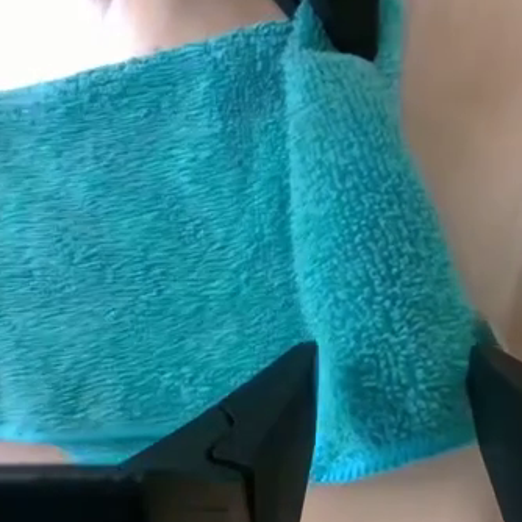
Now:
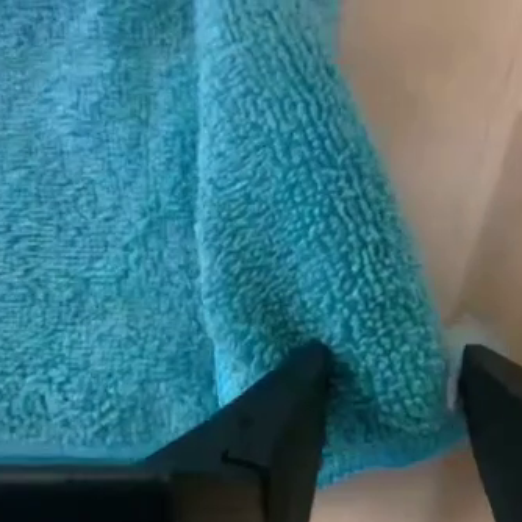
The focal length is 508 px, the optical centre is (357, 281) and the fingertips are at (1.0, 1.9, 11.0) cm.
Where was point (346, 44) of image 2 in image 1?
[409, 98]
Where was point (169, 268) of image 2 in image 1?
[272, 285]
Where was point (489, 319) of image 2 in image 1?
out of view
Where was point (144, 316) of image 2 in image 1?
[252, 324]
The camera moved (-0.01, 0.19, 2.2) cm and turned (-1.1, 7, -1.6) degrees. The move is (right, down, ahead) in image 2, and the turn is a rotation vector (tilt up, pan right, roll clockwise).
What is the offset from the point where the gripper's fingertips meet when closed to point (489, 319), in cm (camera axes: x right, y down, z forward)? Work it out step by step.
Match in image 1: out of view, so can't triangulate
Depth ≈ 11.3 cm
Right of the camera = (x - centre x) · depth / focal length = (489 - 357) · 11.3 / 508 = 2.9 cm
Down from the camera = (y - centre y) · depth / focal length = (319 - 281) · 11.3 / 508 = 0.8 cm
Offset = (right, down, depth) - fingertips = (2.9, 0.8, 11.3) - (1.0, 1.9, 11.0) = (1.9, -1.1, 0.3) cm
Between the fingers? maybe
